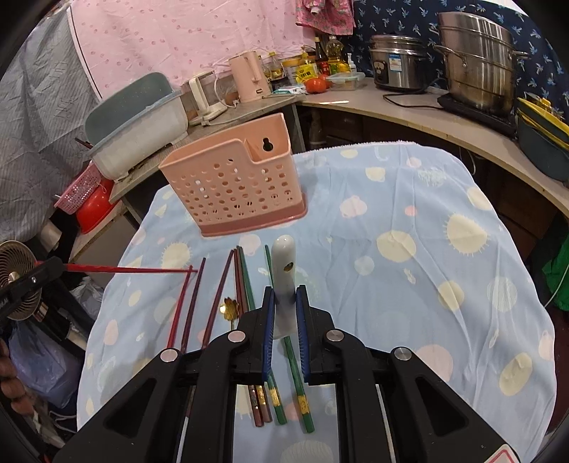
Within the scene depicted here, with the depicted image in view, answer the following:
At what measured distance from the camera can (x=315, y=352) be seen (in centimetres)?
6.9

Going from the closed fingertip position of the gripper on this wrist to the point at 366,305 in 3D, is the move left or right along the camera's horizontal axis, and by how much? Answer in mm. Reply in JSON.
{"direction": "right", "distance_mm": 83}

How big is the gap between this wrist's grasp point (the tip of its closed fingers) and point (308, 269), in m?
0.139

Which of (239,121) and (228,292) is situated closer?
(228,292)

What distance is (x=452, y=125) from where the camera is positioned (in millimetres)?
404

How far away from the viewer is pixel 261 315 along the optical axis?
0.308 ft

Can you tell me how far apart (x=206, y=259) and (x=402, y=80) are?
3.020 feet

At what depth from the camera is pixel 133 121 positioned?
1.708 feet

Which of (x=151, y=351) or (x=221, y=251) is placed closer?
(x=151, y=351)

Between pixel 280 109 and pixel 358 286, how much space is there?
0.825 m

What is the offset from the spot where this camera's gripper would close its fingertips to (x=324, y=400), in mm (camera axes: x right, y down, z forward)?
(34, 111, 33)

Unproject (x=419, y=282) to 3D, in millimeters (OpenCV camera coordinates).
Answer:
(146, 46, 208)

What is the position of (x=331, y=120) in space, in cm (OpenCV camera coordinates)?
(19.6, -52.0, 84.7)

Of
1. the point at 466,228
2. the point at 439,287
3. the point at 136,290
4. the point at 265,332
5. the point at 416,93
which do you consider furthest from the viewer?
the point at 416,93

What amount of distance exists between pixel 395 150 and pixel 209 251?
0.383 meters

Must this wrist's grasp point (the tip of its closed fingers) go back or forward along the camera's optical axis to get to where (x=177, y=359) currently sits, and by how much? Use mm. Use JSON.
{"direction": "back", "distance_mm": 72}

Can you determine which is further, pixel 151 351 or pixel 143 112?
pixel 143 112

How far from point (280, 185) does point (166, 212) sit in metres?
0.295

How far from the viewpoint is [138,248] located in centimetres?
39.4

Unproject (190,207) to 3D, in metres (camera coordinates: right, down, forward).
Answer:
(-0.151, -0.051, 0.323)

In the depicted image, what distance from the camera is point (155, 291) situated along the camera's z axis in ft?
0.994

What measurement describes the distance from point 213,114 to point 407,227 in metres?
0.845

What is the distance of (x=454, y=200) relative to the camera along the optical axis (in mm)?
252

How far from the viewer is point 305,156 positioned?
44.7cm

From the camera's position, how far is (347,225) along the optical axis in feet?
0.961

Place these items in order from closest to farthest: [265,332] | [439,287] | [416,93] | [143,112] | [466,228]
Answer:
1. [265,332]
2. [439,287]
3. [466,228]
4. [143,112]
5. [416,93]

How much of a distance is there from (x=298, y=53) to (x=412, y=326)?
53.71 inches
